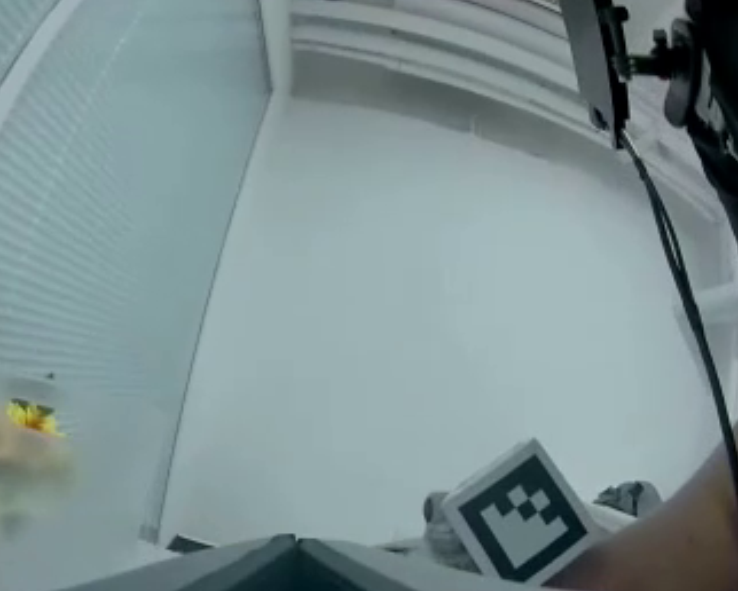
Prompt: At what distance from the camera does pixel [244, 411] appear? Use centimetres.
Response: About 138.6 cm

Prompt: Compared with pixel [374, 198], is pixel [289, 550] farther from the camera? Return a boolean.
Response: False

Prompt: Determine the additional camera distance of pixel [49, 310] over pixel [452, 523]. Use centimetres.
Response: About 30.3 cm

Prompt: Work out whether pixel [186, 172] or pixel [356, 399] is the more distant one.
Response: Pixel [356, 399]

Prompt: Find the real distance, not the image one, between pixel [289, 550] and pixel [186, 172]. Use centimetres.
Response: About 110.1 cm

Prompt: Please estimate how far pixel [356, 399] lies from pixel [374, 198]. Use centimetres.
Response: About 99.5 cm

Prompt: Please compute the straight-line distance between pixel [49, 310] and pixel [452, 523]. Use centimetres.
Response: About 68.8 cm

